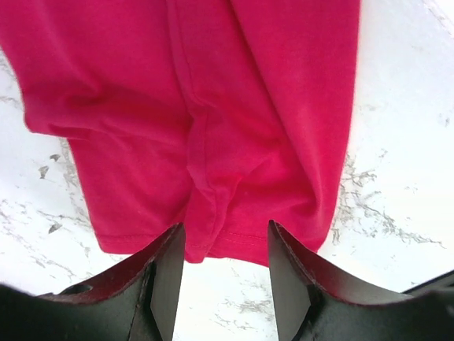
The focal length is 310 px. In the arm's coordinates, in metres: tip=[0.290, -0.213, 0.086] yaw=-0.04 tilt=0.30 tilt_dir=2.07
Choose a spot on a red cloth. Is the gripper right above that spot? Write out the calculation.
Red cloth: at (201, 113)
Where the gripper would land: (239, 167)
Offset right in the image ≈ -0.025 m
Offset up in the image ≈ 0.031 m
Image right, in the arm's axes = (cos(yaw), sin(yaw)) = (cos(-0.04), sin(-0.04)) = (0.999, -0.040)
Image up, in the arm's axes = (-sin(yaw), cos(yaw)) = (0.040, 0.999)
Move = offset right × image right + offset up × image up = -0.025 × (0.999, -0.040) + 0.031 × (0.040, 0.999) = (-0.024, 0.032) m
Target = tip + move = (0.290, -0.213) + (-0.024, 0.032) = (0.266, -0.181) m
Length of the move = √((-0.024)² + 0.032²) = 0.040 m
Lined up (within 0.02 m)? 0.040 ≥ 0.02, so no
